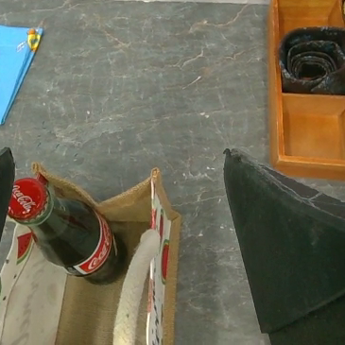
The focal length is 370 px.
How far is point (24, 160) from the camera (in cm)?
51.6
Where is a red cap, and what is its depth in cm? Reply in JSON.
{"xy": [27, 199], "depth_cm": 22.4}
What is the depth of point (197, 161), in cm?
47.4
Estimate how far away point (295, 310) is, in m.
0.088
